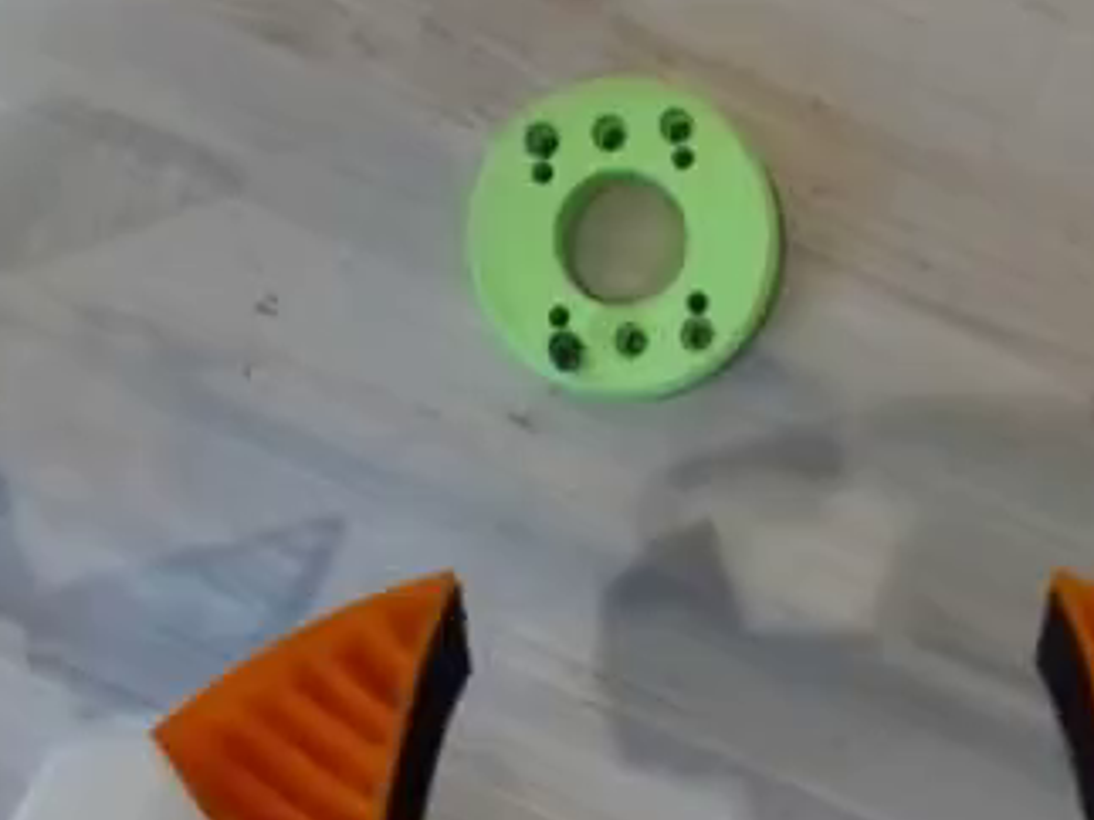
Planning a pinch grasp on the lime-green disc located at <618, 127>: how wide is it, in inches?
3.5 in

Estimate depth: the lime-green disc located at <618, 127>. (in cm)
35.6 cm

